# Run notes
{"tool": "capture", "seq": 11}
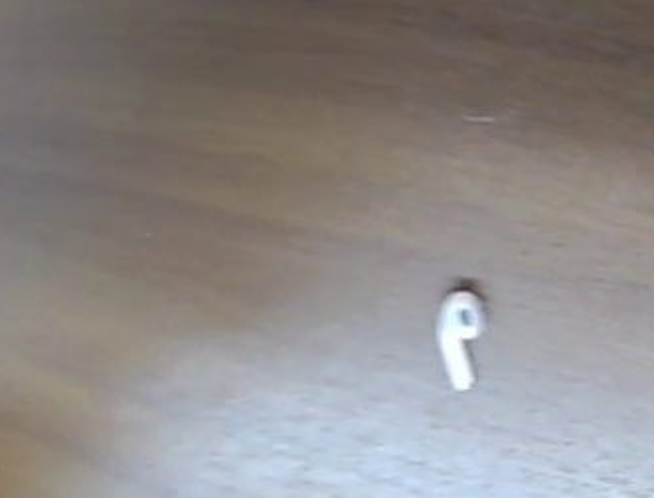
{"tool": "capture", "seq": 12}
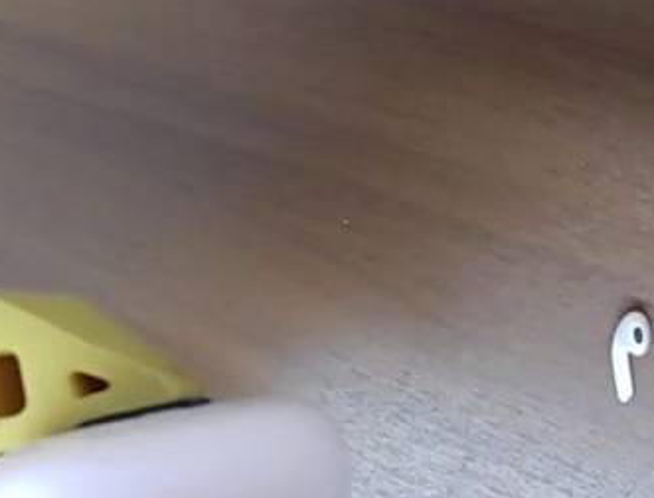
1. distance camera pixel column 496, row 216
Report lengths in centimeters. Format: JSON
{"answer_cm": 31.1}
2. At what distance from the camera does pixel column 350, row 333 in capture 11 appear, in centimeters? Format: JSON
{"answer_cm": 28.8}
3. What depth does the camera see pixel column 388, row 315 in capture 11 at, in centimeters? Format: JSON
{"answer_cm": 28.5}
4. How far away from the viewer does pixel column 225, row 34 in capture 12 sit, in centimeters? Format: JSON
{"answer_cm": 35.2}
